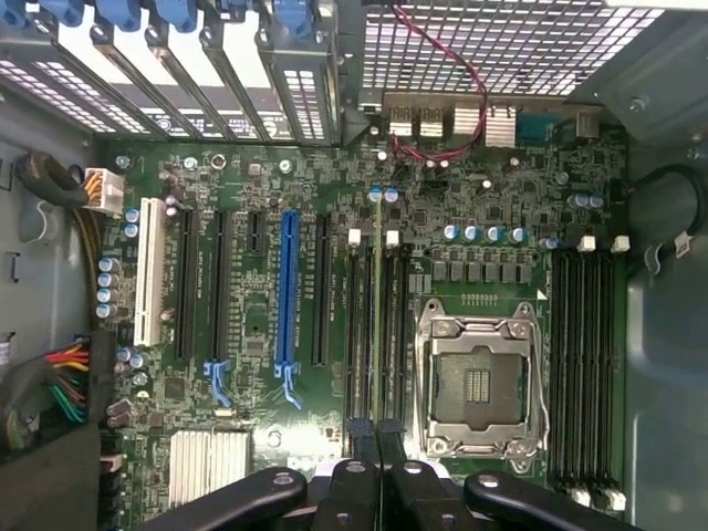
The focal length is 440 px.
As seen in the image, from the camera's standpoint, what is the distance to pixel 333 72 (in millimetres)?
176

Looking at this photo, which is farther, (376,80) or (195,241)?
(195,241)

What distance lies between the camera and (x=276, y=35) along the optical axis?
0.522ft

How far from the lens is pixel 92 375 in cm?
23.9

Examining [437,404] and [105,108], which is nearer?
[105,108]

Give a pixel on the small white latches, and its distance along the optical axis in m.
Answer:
(354, 235), 0.247 m

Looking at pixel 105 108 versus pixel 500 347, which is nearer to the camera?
pixel 105 108

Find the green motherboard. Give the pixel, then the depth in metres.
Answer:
[245,420], 0.261 metres

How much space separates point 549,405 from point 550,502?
198mm

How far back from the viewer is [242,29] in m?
0.161

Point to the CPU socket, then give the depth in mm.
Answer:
(478, 382), 261 mm

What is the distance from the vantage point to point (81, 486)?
0.221 meters

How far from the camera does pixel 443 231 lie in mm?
260

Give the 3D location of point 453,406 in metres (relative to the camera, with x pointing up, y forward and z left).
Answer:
(-0.081, 0.260, -0.060)

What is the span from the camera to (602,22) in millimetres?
168

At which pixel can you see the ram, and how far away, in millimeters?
[378, 311], 257 millimeters

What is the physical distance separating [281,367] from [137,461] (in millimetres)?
106

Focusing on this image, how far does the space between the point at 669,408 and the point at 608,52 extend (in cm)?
18.4

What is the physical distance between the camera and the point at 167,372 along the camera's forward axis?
0.860 ft

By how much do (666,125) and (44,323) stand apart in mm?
326

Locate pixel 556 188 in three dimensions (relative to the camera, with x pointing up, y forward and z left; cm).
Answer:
(5.1, 26.9, -12.7)
